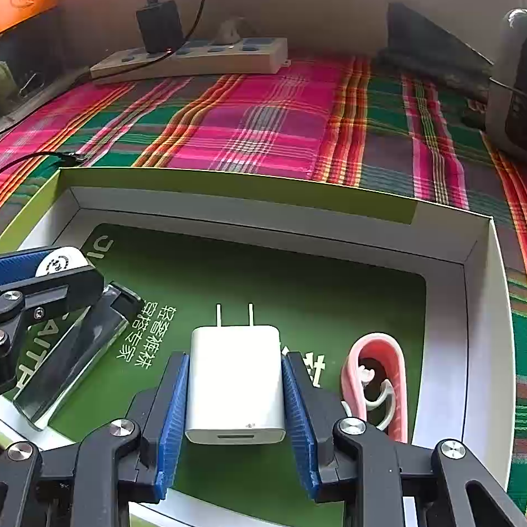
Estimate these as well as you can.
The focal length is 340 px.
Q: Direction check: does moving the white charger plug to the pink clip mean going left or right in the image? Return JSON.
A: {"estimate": "right"}
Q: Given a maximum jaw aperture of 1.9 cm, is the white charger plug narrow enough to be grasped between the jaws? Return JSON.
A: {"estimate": false}
